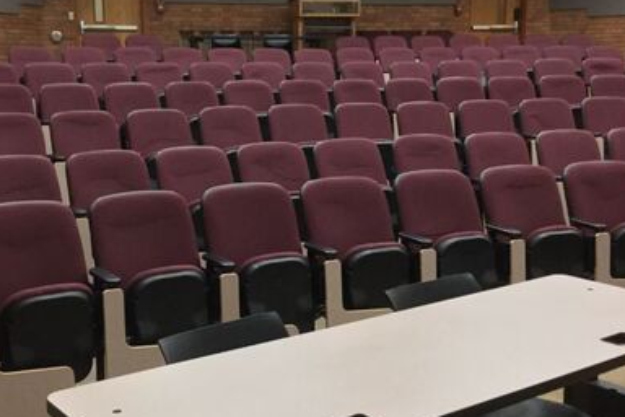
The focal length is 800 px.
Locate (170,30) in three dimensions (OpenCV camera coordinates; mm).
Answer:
(-2059, -2577, 11427)

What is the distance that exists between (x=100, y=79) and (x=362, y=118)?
2.48 m

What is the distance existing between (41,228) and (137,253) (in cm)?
40

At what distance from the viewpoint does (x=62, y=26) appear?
11.0 meters

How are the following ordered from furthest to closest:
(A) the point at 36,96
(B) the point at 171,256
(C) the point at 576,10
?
1. (C) the point at 576,10
2. (A) the point at 36,96
3. (B) the point at 171,256

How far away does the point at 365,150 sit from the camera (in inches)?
176

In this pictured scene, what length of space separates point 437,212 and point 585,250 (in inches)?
29.2

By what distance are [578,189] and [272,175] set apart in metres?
1.59

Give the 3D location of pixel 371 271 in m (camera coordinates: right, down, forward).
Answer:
(0.25, 0.27, 3.44)

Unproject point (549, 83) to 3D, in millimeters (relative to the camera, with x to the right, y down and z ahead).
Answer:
(2000, -1055, 6843)

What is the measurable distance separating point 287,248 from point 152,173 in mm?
1390

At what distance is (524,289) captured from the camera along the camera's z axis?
242 cm

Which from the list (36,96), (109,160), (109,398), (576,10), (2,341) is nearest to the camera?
(109,398)

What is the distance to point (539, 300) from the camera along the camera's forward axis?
7.57ft

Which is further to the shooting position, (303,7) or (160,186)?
(303,7)

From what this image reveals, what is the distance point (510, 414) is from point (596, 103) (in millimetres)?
4224

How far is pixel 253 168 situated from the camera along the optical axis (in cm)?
421

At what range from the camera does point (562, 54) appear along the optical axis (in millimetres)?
9176

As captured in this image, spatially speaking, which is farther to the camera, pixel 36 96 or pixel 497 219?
pixel 36 96

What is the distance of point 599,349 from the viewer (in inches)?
75.2

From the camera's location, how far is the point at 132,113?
4.90 m

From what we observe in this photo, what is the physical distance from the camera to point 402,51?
29.4 ft

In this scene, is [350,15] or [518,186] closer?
[518,186]
